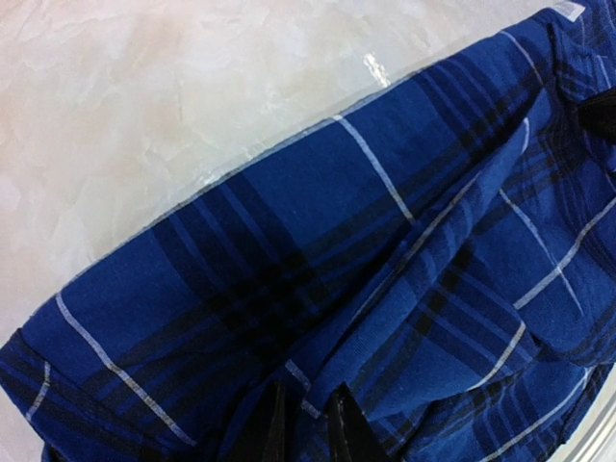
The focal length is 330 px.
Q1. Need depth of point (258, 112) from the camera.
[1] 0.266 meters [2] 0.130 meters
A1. [2]

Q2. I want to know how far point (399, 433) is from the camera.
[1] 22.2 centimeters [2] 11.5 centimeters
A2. [2]

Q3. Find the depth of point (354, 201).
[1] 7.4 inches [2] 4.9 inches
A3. [2]

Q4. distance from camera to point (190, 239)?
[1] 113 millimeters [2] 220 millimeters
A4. [1]

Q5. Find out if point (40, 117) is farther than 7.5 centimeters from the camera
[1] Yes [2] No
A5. [1]

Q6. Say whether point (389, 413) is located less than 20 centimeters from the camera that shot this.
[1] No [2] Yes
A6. [2]

